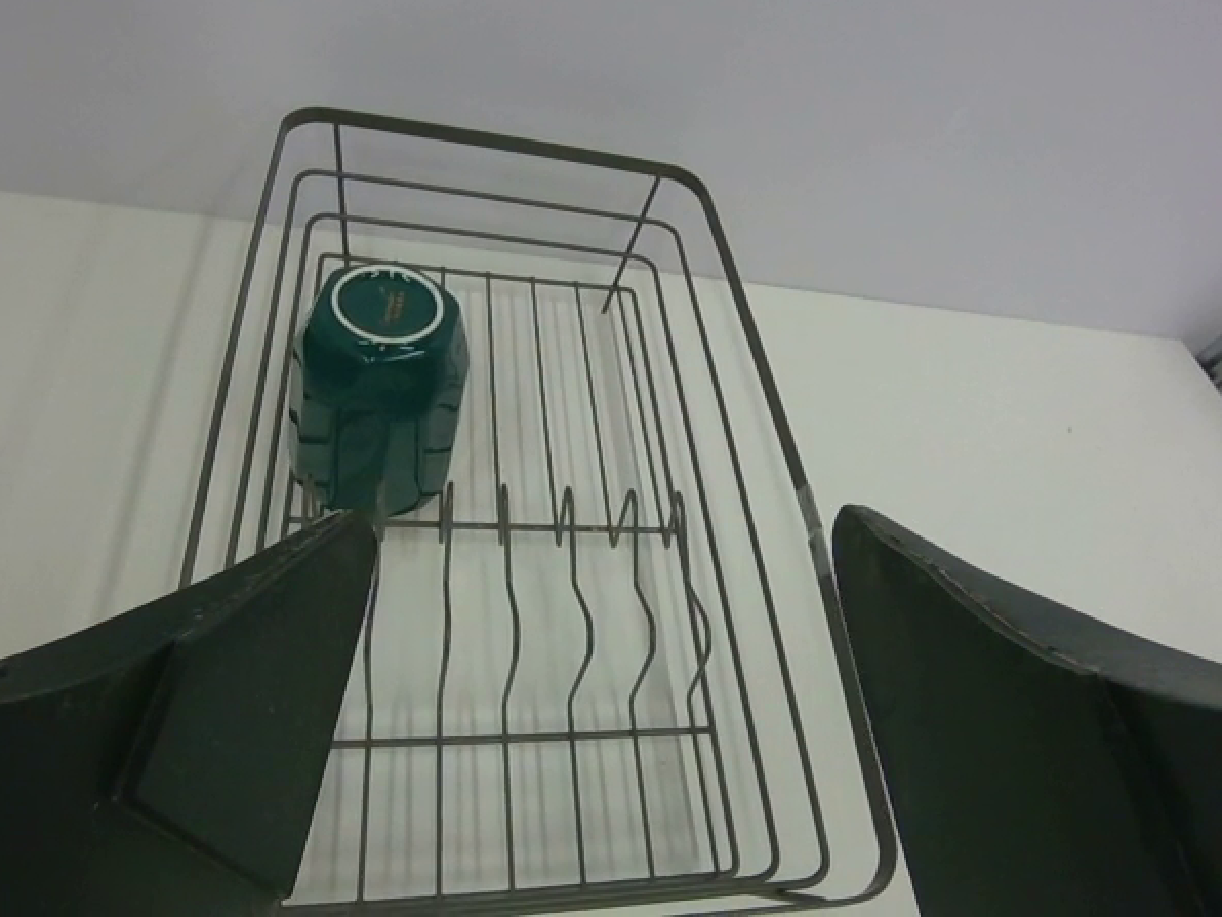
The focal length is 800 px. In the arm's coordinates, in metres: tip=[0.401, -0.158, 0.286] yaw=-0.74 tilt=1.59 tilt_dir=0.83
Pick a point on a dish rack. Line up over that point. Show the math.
Dish rack: pixel (605, 669)
Where the gripper would land: (441, 854)
Error right in the image ~ 0.072 m
Error up in the image ~ 0.090 m
Image right, in the arm's axes = (cos(yaw), sin(yaw)) = (cos(-0.74), sin(-0.74)) = (0.738, -0.674)
Image up, in the arm's axes = (-sin(yaw), cos(yaw)) = (0.674, 0.738)
Move = error right * image right + error up * image up = 0.072 * (0.738, -0.674) + 0.090 * (0.674, 0.738) = (0.114, 0.018) m
Goal = tip + move = (0.401, -0.158) + (0.114, 0.018) = (0.515, -0.140) m
Distance to move = sqrt(0.114**2 + 0.018**2) = 0.115 m
Lined up to begin with (within 0.02 m)? 0.115 >= 0.02, so no
